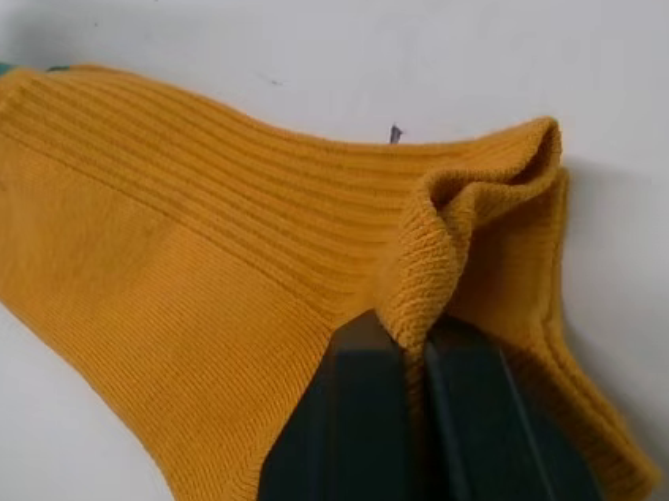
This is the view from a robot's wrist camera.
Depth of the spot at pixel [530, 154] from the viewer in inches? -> 4.2 inches
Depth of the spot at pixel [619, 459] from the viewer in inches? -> 3.6 inches
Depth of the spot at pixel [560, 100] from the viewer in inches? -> 5.0 inches
